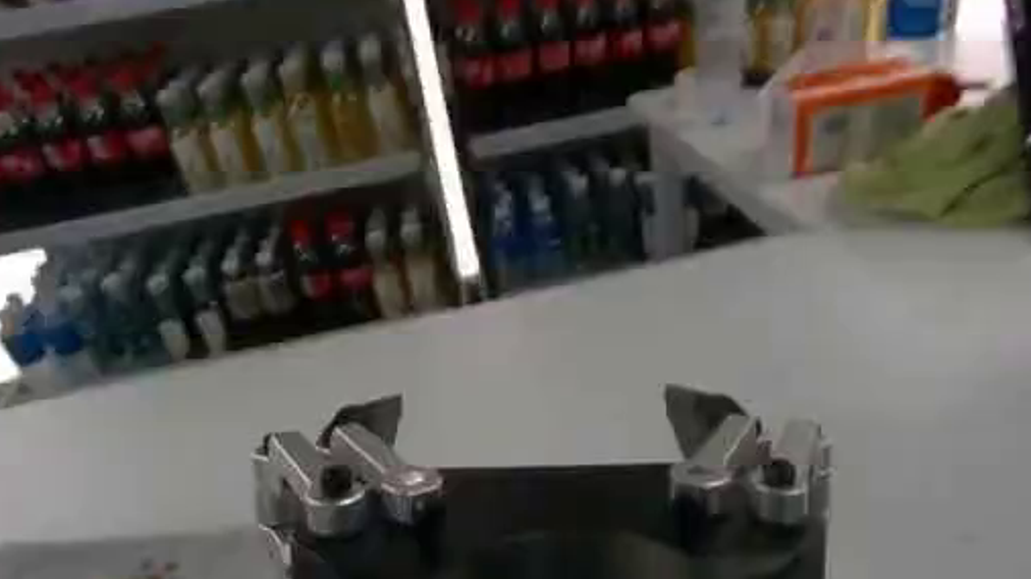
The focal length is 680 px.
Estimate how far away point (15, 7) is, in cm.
111.5
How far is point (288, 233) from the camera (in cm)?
139.6
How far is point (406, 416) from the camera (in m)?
0.466
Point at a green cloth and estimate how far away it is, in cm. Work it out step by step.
Position in the image: (948, 178)
Edges: (921, 128), (953, 225)
Apparent size = √((953 - 921)² + (225 - 128)²) = 102 px
True size ≈ 9.3 cm
Depth = focal length · true size / apparent size = 680 · 9.3 / 102 = 62.0 cm
